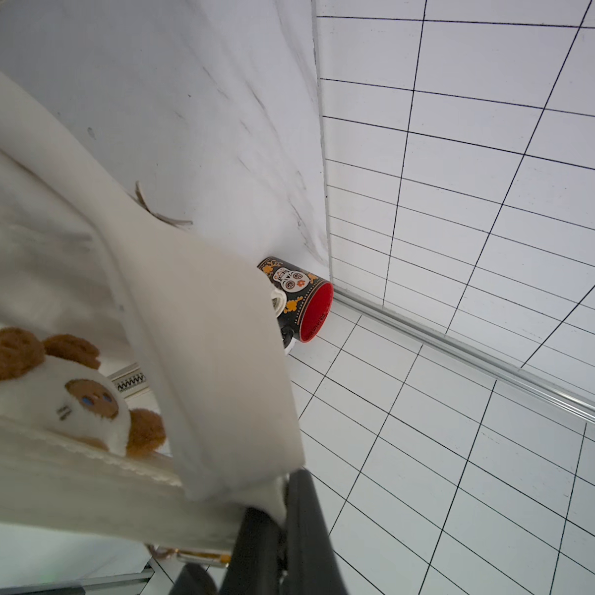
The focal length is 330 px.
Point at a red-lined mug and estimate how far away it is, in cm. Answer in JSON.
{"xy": [307, 290], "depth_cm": 51.4}
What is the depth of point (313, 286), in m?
0.52
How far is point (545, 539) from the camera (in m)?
0.58
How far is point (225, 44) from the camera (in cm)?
34.9
